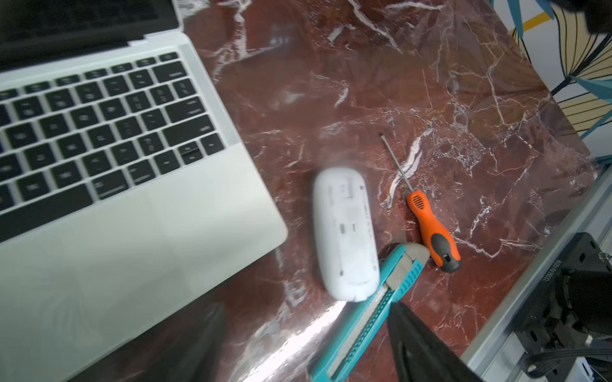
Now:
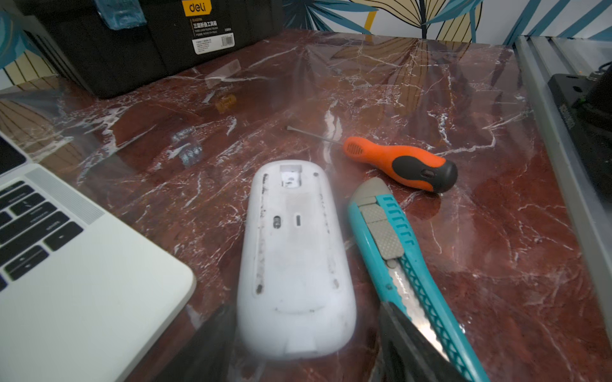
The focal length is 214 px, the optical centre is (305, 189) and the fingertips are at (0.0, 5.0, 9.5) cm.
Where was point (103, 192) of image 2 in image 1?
[233, 106]
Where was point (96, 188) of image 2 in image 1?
[227, 97]
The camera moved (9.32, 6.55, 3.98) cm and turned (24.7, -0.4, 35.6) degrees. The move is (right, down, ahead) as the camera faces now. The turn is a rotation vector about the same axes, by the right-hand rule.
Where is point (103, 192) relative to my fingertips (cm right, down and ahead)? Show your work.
Match in image 1: (233, 106)
Lens distortion: small
With the camera's turn undone = (233, 106) rotated by (-24.7, 0.4, -35.6) degrees = (230, 251)
Shift in x = 230 - 103 = 127 px
Pixels from centre = 230 - 305 = -75 px
Depth = (focal length * move right - pixels from centre * move ahead) / shift = (214 * 9.32 - (-75) * 3.98) / 127 = (1994.48 - (-298.5)) / 127 = 2292.98 / 127 = 18.1 cm
Right of the camera = (x - centre x) * depth / focal length = (103 - 305) * 18.1 / 214 = -17.1 cm
Down from the camera = (y - centre y) * depth / focal length = (192 - 189) * 18.1 / 214 = 0.3 cm
From the fingertips = (right, down, depth) - fingertips = (-17.1, 0.3, 18.1) - (0.0, 5.0, 9.5) = (-17.1, -4.7, 8.6) cm
Between the fingers? no
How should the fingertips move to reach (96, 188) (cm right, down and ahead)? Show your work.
Match in image 1: (227, 97)
Lens distortion: small
With the camera's turn undone = (227, 97) rotated by (-24.7, 0.4, -35.6) degrees = (221, 247)
Shift in x = 221 - 96 = 125 px
Pixels from centre = 221 - 305 = -84 px
Depth = (focal length * move right - pixels from centre * move ahead) / shift = (214 * 9.32 - (-84) * 3.98) / 125 = (1994.48 - (-334.32)) / 125 = 2328.8 / 125 = 18.6 cm
Right of the camera = (x - centre x) * depth / focal length = (96 - 305) * 18.6 / 214 = -18.2 cm
Down from the camera = (y - centre y) * depth / focal length = (188 - 189) * 18.6 / 214 = -0.1 cm
From the fingertips = (right, down, depth) - fingertips = (-18.2, -0.1, 18.6) - (0.0, 5.0, 9.5) = (-18.2, -5.1, 9.1) cm
Between the fingers? no
